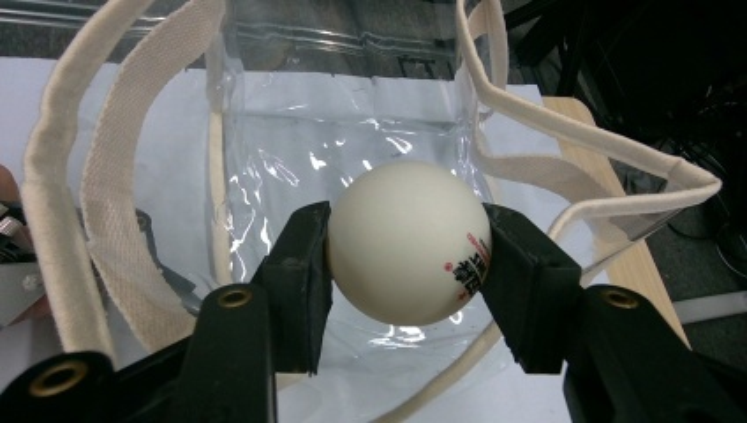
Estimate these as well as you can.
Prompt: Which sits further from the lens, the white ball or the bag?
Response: The bag is further away.

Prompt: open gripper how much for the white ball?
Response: 36 mm, roughly.

